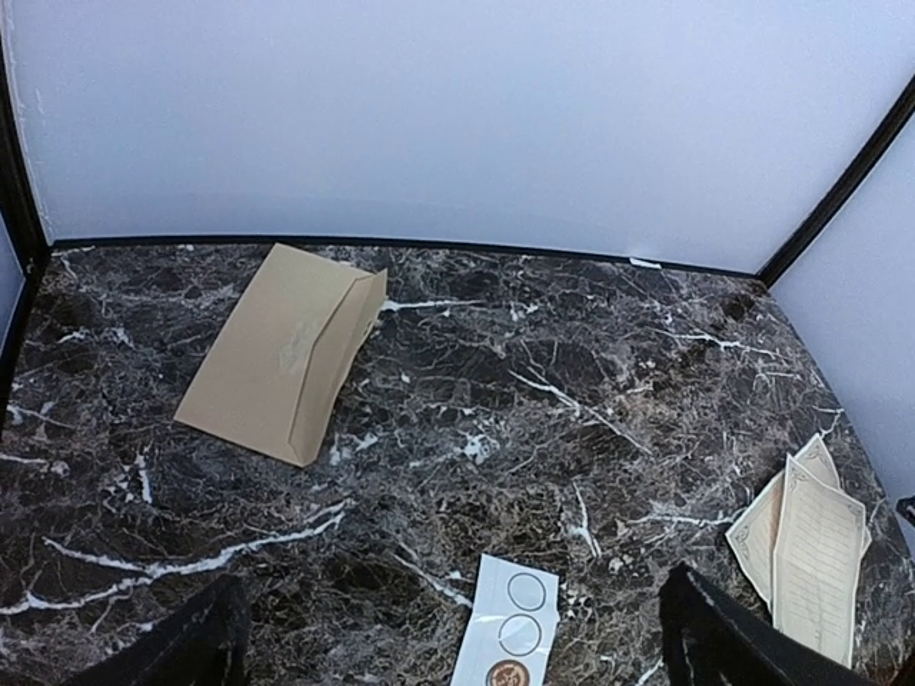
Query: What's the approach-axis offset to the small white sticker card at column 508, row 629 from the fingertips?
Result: 13.8 centimeters
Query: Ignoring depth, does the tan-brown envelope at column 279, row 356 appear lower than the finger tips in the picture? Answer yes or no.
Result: No
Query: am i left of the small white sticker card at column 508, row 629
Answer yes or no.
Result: Yes
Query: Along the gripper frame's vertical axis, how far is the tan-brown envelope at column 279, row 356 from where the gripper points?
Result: Down 8.3 centimeters
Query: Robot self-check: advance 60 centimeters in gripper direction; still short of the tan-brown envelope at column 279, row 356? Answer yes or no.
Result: No
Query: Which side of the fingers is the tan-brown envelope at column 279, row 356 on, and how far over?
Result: Left 14.4 centimeters
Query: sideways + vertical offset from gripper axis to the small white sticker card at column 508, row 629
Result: Right 4.2 centimeters, then down 22.5 centimeters
